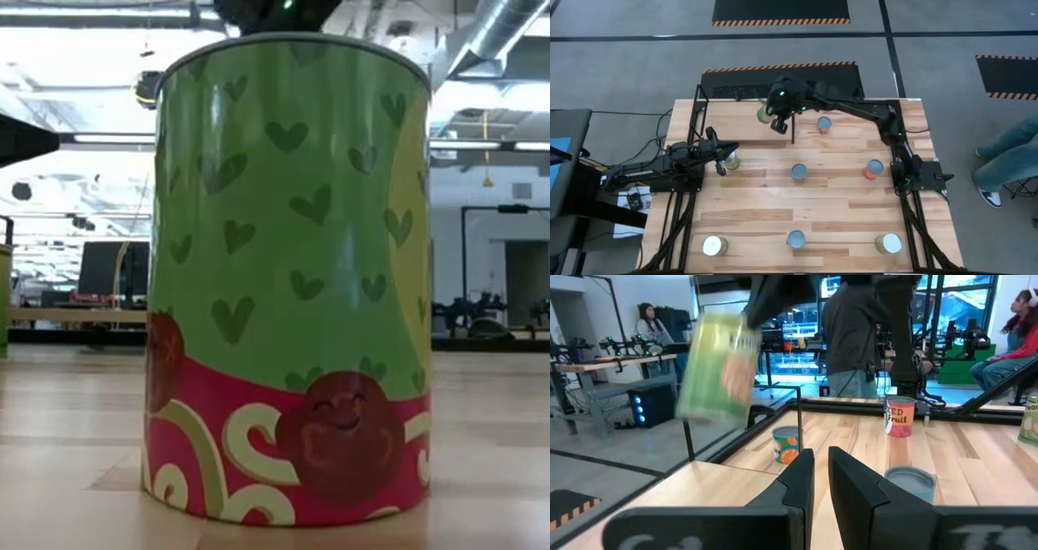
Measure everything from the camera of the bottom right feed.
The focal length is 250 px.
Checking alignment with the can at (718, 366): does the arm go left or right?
Left
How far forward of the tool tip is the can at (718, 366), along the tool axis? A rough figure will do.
Around 12 centimetres
